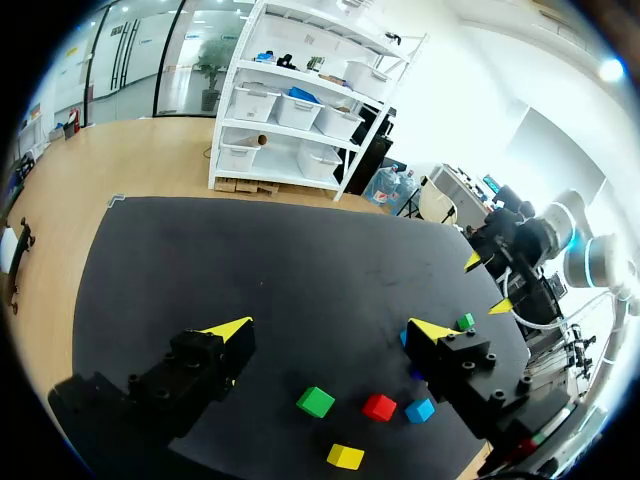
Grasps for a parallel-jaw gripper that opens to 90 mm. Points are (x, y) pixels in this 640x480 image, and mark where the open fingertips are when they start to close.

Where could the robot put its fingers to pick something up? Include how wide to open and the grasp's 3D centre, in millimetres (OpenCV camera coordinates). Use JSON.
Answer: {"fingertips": [[293, 390], [328, 413]], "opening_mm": 55, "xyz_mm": [-23, 194, 205]}

